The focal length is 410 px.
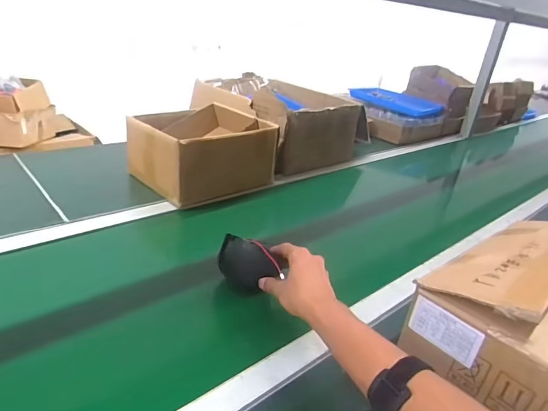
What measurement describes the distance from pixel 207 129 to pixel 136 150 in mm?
222

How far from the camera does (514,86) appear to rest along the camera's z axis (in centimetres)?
199.0

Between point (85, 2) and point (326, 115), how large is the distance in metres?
1.712

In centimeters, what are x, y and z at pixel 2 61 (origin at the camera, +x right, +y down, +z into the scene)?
(-136.2, -72.0, 204.8)

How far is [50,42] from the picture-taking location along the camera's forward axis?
2.123m

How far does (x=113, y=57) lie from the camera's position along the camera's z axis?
2.262m

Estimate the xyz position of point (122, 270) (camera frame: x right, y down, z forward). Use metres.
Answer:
(-0.329, 0.141, 0.888)

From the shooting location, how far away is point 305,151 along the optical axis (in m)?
1.092

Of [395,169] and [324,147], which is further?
[395,169]

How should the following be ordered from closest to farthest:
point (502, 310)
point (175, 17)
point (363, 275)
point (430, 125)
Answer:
point (502, 310), point (430, 125), point (363, 275), point (175, 17)

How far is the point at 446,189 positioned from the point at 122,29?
6.137ft

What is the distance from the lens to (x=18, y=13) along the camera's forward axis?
6.608 ft

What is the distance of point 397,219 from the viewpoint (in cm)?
167.6

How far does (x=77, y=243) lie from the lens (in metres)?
0.846

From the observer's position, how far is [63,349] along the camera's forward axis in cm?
77.9

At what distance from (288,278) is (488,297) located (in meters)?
0.231

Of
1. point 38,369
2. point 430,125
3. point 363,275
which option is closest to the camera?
point 38,369

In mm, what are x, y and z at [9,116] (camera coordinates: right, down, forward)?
(-1071, -361, 1653)

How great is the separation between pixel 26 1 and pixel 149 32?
1.945 feet

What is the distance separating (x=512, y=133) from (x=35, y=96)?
233.5cm

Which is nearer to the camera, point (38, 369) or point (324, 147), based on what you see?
point (38, 369)

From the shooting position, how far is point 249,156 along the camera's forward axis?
92.8 cm

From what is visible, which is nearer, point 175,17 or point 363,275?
point 363,275
